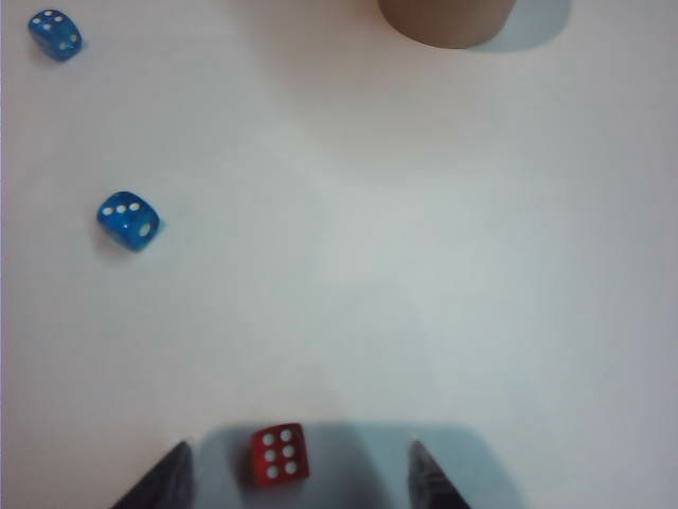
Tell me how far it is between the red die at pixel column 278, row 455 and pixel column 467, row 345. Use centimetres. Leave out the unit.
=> 5.7
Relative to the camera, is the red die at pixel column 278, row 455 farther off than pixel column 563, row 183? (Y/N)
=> N.
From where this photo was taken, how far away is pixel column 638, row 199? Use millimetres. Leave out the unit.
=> 157
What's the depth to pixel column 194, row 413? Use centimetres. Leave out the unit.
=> 11.8
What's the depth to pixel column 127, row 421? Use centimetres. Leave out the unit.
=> 11.6
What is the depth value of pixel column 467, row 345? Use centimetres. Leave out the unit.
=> 13.1
